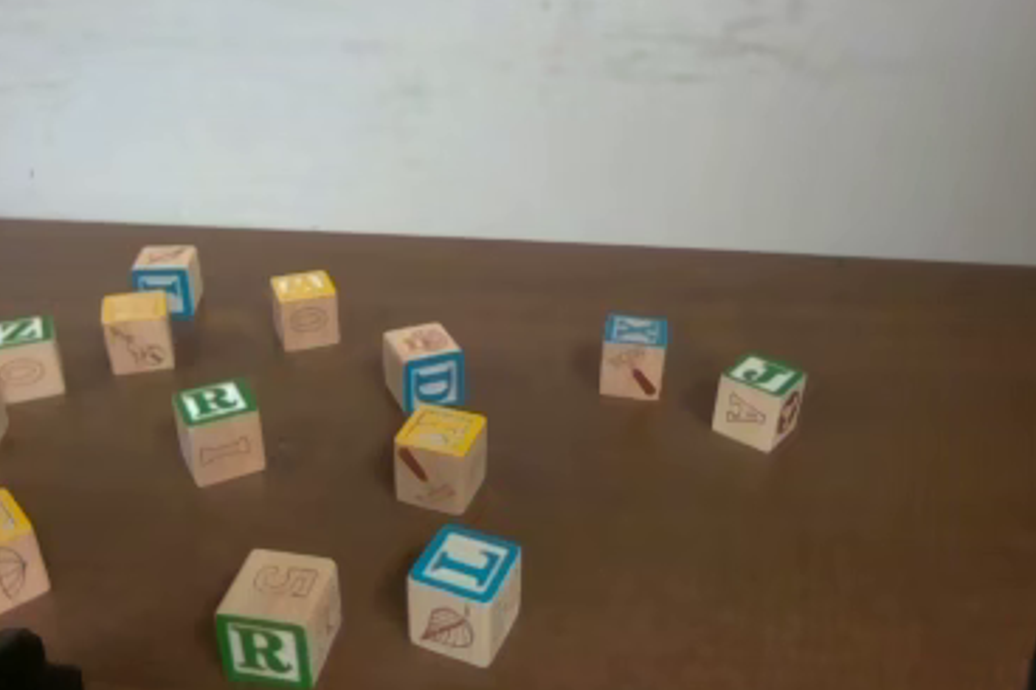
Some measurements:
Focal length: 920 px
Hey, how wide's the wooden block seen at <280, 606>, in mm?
about 40 mm
